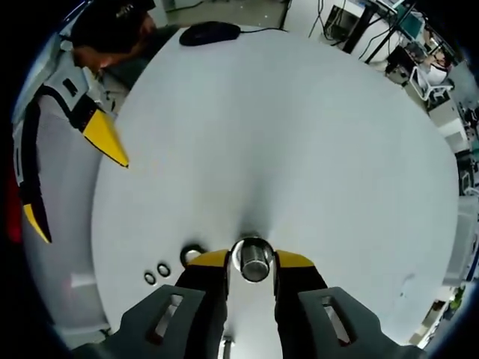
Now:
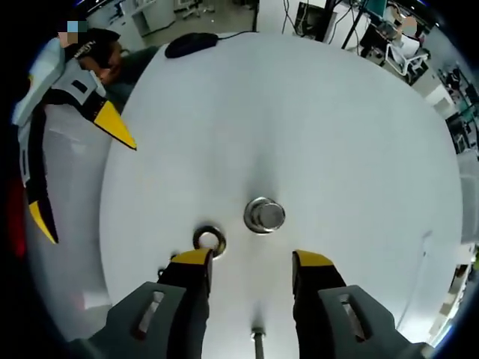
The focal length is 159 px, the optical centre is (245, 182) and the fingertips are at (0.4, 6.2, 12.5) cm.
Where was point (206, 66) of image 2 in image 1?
[222, 62]
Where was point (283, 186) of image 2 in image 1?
[278, 205]
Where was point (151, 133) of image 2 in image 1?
[150, 133]
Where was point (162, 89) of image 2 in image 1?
[170, 82]
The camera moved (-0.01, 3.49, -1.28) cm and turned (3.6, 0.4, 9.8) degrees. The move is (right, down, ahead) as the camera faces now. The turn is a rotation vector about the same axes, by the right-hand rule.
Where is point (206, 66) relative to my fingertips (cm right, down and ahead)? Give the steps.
In image 1: (222, 62)
Lens distortion: too large to triangulate
Estimated depth: about 20.3 cm
Right of the camera: about -6.3 cm
Down from the camera: about -18.8 cm
Offset = (right, down, depth) - fingertips = (-6.3, -18.8, 20.3) - (0.4, 6.2, 12.5) = (-6.7, -25.0, 7.8) cm
Between the fingers? no
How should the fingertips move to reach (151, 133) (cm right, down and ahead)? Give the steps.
In image 1: (150, 133)
Lens distortion: too large to triangulate
Estimated depth: about 17.9 cm
Right of the camera: about -12.6 cm
Down from the camera: about -6.6 cm
Offset = (right, down, depth) - fingertips = (-12.6, -6.6, 17.9) - (0.4, 6.2, 12.5) = (-13.0, -12.8, 5.4) cm
Between the fingers? no
